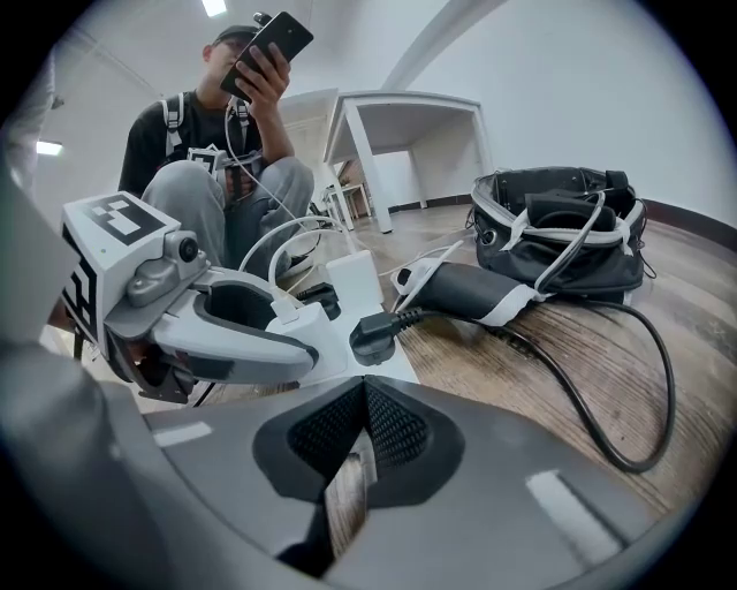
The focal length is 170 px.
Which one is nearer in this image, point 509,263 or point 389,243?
point 509,263

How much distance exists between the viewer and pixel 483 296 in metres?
0.100

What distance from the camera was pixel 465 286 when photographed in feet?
0.361

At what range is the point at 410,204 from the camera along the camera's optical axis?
7.194ft

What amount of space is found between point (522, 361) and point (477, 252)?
0.226 meters

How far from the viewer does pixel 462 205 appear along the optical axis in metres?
1.267

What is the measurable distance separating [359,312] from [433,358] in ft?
0.317

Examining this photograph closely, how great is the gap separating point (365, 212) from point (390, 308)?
437.0cm

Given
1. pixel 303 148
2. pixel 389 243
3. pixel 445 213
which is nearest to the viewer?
pixel 389 243

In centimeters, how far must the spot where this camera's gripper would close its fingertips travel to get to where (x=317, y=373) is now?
4.1

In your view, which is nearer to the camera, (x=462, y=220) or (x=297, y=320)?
(x=297, y=320)

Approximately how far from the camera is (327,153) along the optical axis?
4.073 feet

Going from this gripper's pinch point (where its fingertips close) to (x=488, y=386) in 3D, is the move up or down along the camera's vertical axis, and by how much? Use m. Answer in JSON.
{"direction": "down", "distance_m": 0.020}

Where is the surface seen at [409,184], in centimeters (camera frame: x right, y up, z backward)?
(53.8, 137.9, -200.7)

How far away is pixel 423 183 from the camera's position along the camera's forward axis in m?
1.757

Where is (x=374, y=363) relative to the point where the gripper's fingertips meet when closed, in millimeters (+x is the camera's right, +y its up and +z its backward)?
(12, -3, -22)

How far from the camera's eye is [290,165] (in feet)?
1.179

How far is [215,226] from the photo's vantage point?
28.8 cm

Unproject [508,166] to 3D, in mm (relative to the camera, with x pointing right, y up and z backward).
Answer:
(964, 857, -835)

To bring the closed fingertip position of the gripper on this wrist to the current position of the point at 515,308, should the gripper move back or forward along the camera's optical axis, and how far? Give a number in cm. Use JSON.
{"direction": "back", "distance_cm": 2.1}

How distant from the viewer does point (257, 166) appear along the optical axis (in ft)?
1.153

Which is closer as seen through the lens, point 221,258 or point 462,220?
point 221,258

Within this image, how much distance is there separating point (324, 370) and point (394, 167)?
2688 millimetres

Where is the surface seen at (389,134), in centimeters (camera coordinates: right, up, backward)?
(18.1, 129.4, -113.1)

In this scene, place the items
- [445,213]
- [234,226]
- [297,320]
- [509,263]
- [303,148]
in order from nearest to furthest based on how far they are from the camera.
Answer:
[297,320], [509,263], [234,226], [445,213], [303,148]

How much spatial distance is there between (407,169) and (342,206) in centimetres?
101.7

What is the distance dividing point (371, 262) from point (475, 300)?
0.113 meters
